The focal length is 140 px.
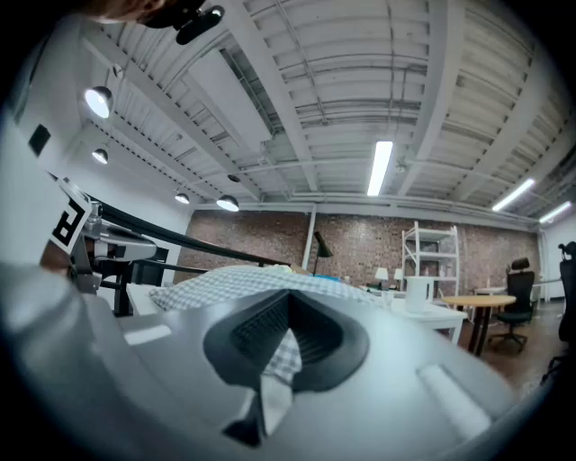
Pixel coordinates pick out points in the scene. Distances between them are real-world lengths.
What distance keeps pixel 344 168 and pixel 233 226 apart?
368.1cm

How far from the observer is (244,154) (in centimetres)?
274.5

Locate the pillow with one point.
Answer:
[234, 284]

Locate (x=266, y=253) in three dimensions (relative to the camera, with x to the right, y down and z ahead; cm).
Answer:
(-61.1, 79.3, 355.1)

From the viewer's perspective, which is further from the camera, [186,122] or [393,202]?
[393,202]

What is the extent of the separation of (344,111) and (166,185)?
243.62 inches

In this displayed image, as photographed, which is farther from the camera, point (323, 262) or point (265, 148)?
point (323, 262)

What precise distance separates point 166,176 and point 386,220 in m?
7.378

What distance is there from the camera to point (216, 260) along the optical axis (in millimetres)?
4089

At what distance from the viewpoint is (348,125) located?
1.669 metres

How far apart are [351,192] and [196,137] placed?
3674 millimetres

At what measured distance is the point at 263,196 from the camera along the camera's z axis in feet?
14.035

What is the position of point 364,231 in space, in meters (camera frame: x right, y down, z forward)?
(1.701, 0.183, 2.847)

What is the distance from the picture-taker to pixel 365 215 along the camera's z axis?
9.710 ft

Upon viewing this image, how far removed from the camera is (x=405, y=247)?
228.1cm

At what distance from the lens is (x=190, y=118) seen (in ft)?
6.068

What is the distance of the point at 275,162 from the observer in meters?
2.720

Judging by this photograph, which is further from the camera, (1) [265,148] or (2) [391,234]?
(2) [391,234]
